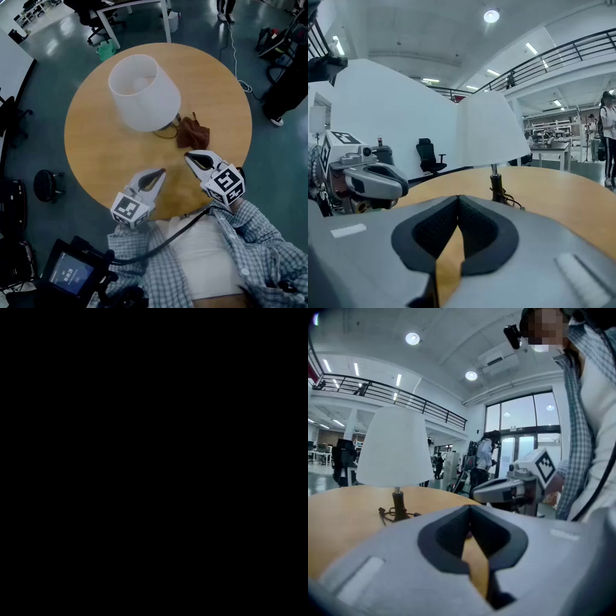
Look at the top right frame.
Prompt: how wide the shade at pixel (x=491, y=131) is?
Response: Just about 13.3 centimeters.

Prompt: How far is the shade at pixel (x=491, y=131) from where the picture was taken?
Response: It's roughly 19.2 centimeters from the lens.

